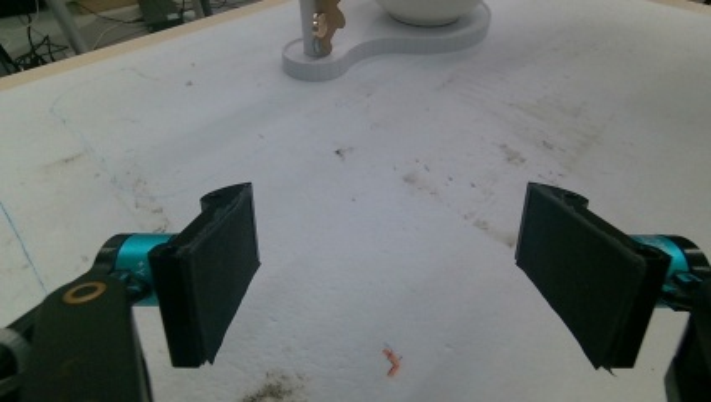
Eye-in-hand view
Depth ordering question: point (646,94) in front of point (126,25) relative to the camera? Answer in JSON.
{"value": true}
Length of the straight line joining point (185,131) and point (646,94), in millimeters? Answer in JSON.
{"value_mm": 376}
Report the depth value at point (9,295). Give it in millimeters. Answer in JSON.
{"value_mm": 170}
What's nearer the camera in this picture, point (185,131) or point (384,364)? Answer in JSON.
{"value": "point (384,364)"}
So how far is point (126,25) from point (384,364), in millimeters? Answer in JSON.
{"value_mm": 2231}
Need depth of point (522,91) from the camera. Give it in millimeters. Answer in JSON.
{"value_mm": 307}
